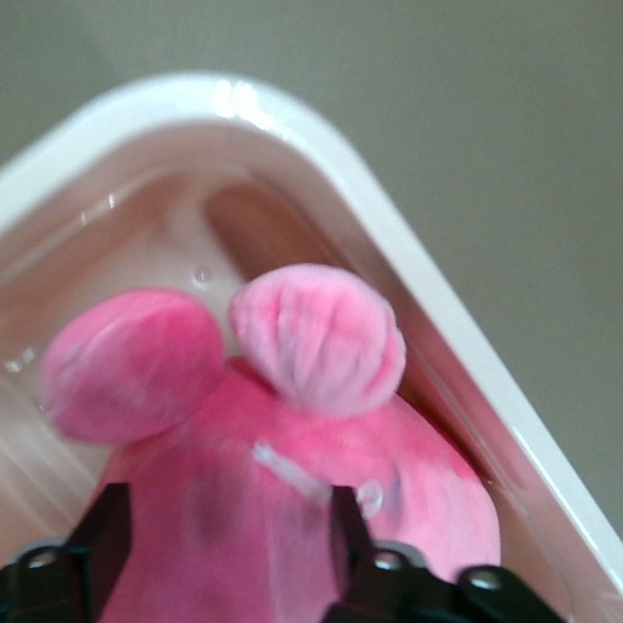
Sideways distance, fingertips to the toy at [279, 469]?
right: 0.014 meters
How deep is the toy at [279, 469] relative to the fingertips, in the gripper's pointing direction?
0.006 meters
